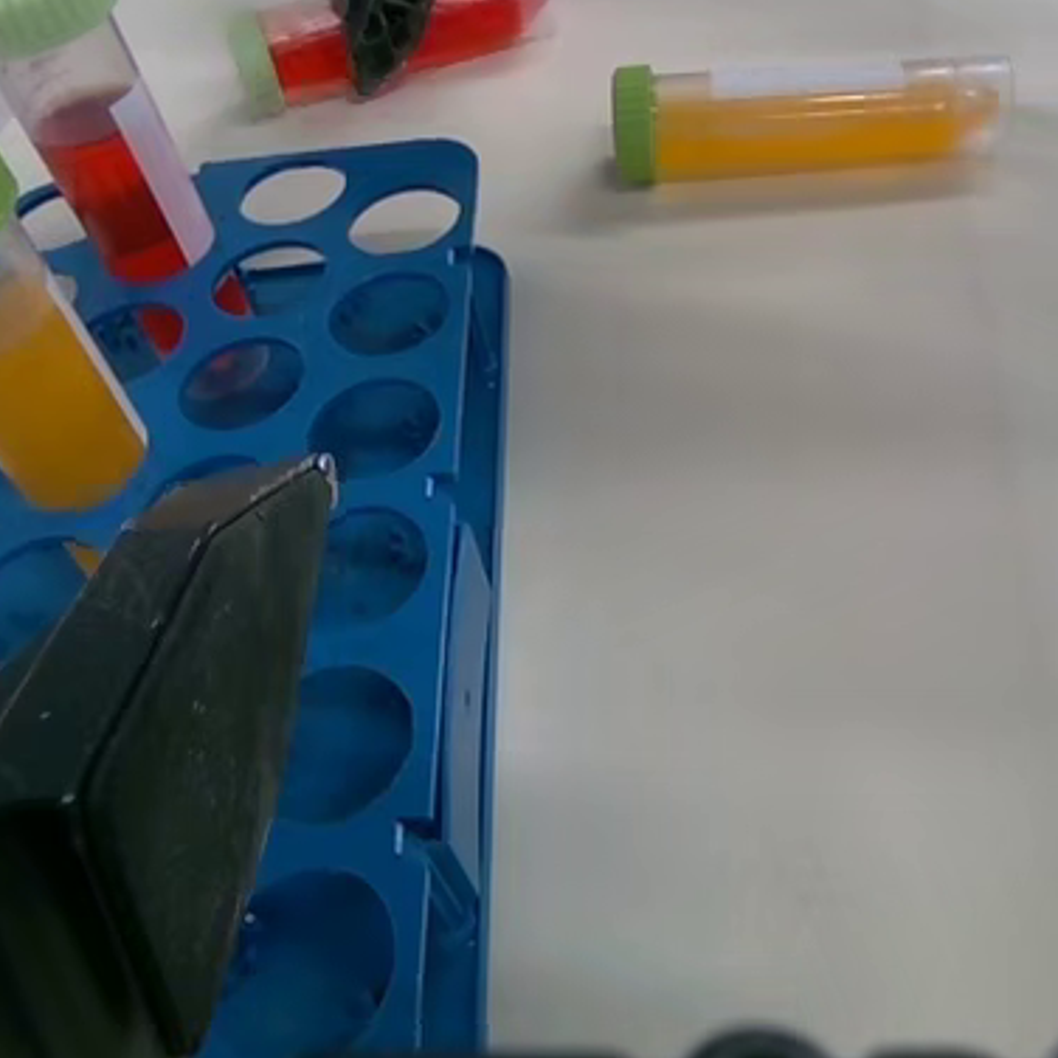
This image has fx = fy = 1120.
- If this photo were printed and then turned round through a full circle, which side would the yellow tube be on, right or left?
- right
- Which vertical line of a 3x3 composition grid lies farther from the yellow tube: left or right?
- left
